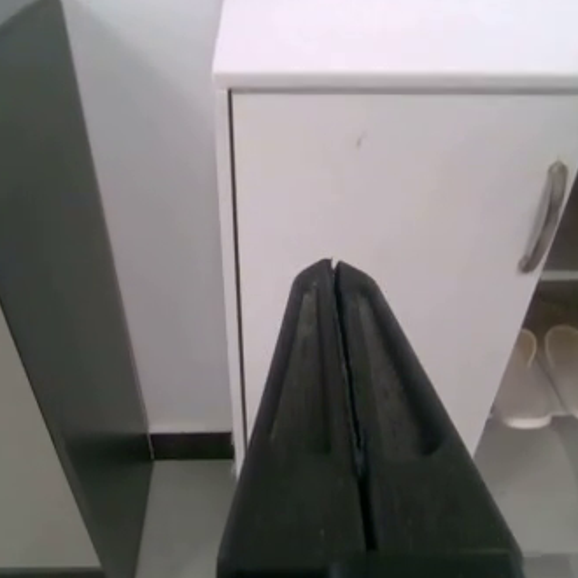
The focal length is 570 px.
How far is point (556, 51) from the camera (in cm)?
34.9
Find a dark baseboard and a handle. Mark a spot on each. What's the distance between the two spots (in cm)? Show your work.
Dark baseboard: at (209, 445), depth ≈ 85.7 cm
Handle: at (547, 218), depth ≈ 37.4 cm
Gap across the image ≈ 39.1 cm
Depth gap = 85.7 − 37.4 = 48.3 cm
Distance = √(gap across the image² + depth gap²) = √(39.1² + 48.3²) = 62.1 cm
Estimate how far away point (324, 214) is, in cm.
36.6
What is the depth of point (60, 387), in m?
0.50
